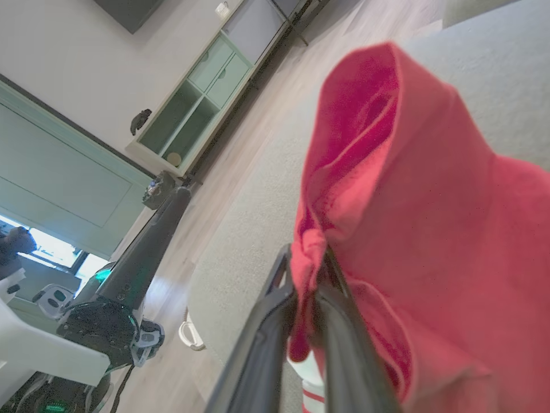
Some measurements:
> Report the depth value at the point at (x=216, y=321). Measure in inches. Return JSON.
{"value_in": 14}
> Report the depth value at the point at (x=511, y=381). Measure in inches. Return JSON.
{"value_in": 4}
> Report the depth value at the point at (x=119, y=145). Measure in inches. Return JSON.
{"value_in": 86}
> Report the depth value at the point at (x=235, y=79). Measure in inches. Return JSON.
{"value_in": 89}
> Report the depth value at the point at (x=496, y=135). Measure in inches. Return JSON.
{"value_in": 7}
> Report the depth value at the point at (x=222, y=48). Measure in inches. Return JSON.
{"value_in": 85}
